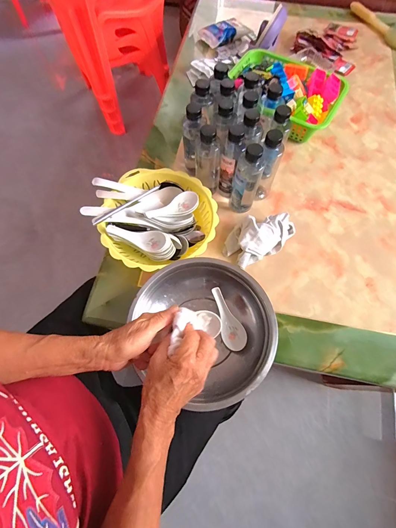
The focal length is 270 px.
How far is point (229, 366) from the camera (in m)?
0.487
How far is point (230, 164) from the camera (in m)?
0.584
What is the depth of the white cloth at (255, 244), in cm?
60.3
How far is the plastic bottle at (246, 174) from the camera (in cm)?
58.7
